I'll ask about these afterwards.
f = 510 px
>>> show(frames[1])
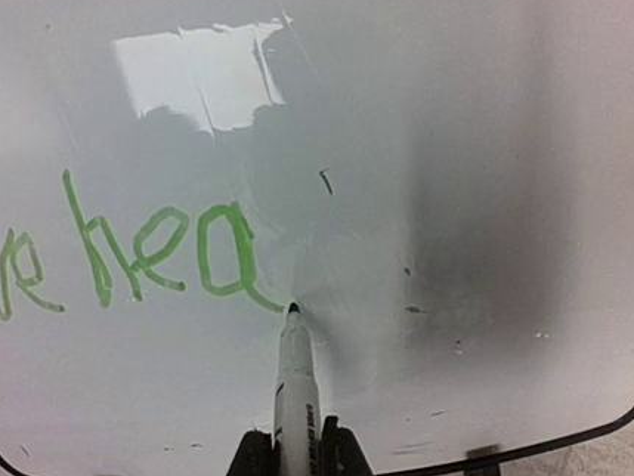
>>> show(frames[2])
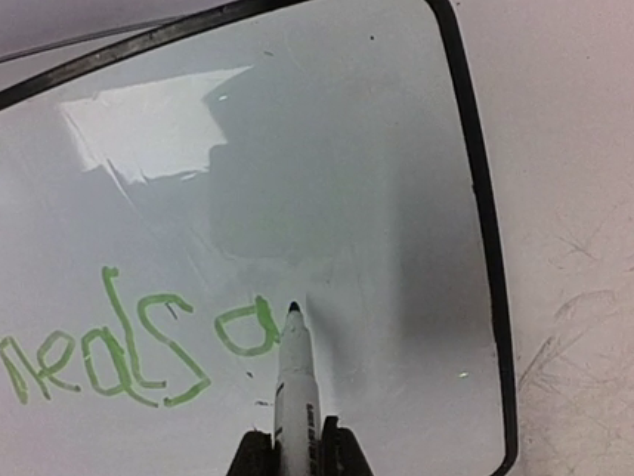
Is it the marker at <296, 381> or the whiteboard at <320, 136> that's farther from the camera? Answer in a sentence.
The whiteboard is farther.
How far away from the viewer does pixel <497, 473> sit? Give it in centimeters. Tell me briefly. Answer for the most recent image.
Estimated at 19.4 cm.
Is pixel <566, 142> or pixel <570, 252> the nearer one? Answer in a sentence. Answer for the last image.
That's pixel <570, 252>.
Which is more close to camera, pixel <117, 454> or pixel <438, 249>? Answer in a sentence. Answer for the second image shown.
Pretty sure it's pixel <438, 249>.
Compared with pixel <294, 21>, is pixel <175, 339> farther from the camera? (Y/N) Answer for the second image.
Y
